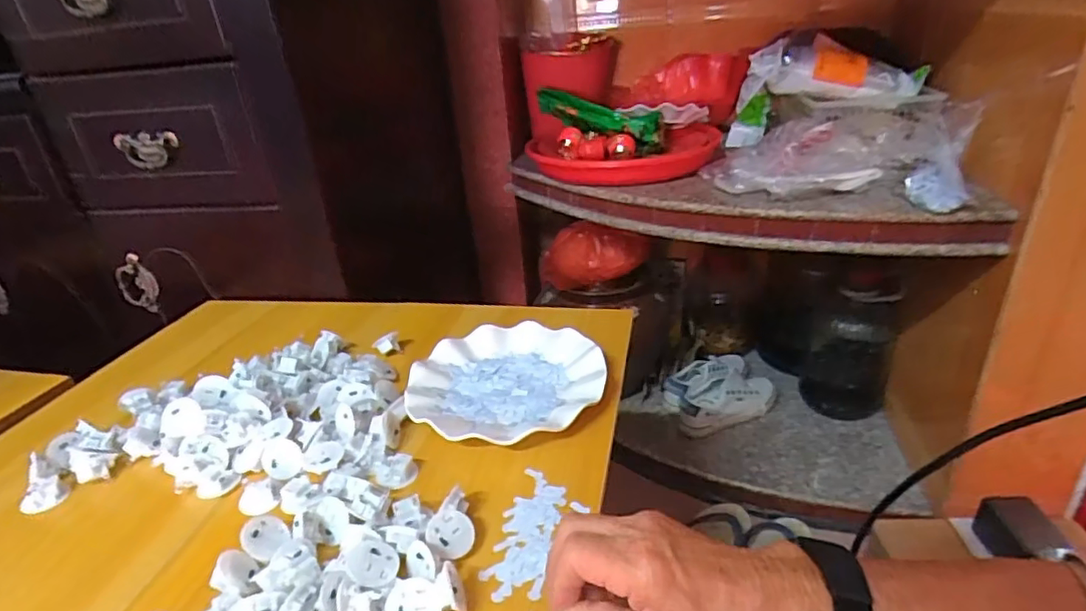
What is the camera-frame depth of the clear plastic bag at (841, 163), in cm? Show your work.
Edge pixels: (700, 172), (966, 185)
True span parallel to the image plane ≈ 39.0 cm
Apparent span = sqrt((966 - 700)^2 + (185 - 172)^2) = 266 px
Focal length ≈ 590 px
Depth = focal length * true span / apparent span = 590 * 39.0 / 266 = 86.5 cm
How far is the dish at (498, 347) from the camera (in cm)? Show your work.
Edge pixels: (404, 392), (607, 375)
True span parallel to the image plane ≈ 19.5 cm
Apparent span = sqrt((607 - 404)^2 + (392 - 375)^2) = 204 px
Depth = focal length * true span / apparent span = 590 * 19.5 / 204 = 56.4 cm
